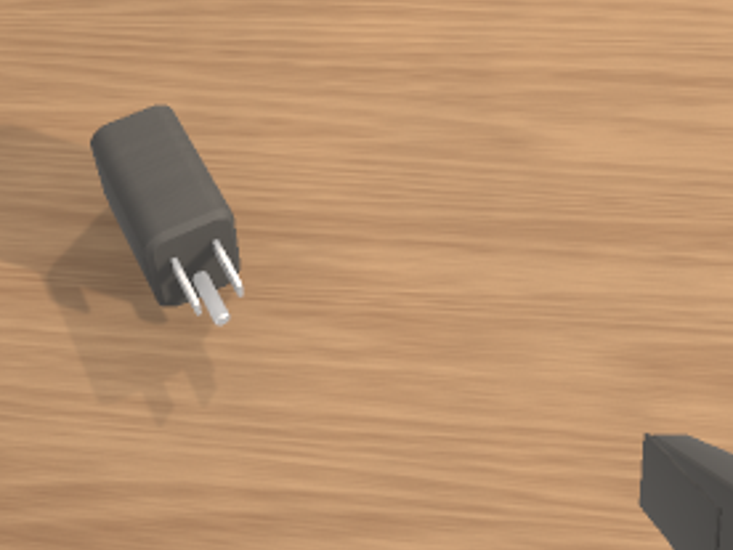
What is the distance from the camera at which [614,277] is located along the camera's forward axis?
334mm

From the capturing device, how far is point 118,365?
1.029ft

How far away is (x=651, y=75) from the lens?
1.236ft

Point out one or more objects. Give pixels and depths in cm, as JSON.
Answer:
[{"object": "charger", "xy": [168, 208], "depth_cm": 29.8}]

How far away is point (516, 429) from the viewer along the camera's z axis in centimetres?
30.7

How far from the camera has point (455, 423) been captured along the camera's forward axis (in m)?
0.307
